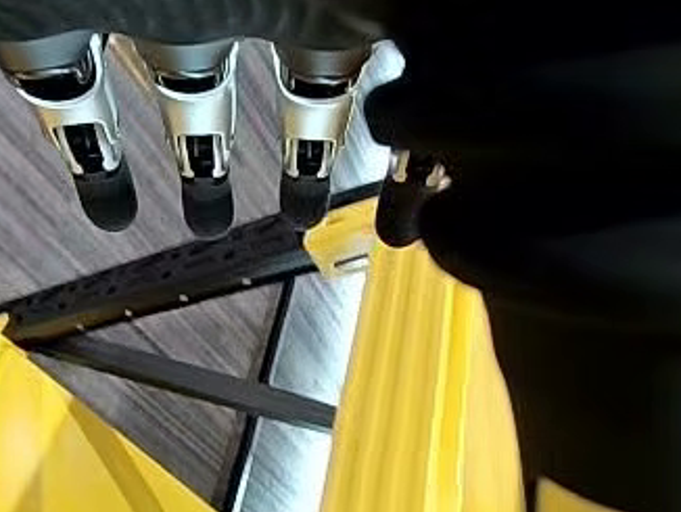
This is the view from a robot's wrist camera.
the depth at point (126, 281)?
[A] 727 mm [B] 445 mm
B

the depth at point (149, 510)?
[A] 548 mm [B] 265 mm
A

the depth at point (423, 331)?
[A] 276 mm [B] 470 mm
A

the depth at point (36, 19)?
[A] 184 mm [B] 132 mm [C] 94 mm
C

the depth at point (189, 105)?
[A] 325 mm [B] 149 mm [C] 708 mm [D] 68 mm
B

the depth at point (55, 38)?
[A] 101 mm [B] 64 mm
A

